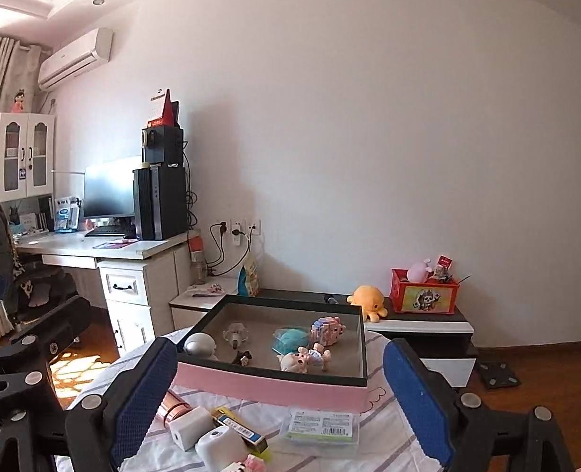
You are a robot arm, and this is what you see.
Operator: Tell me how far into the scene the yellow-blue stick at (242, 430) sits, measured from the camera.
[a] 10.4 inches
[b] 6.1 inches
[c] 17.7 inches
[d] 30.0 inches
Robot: [a] 10.4 inches
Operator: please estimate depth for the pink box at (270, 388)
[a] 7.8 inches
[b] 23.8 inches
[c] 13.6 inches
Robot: [c] 13.6 inches
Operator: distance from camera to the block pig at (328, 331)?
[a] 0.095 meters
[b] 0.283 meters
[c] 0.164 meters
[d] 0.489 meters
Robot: [d] 0.489 meters
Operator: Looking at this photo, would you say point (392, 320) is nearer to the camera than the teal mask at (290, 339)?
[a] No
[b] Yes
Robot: [a] No
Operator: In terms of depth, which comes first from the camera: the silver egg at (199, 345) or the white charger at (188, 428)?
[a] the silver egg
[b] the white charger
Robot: [b] the white charger
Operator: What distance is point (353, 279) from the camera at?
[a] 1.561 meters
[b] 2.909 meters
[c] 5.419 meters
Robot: [a] 1.561 meters
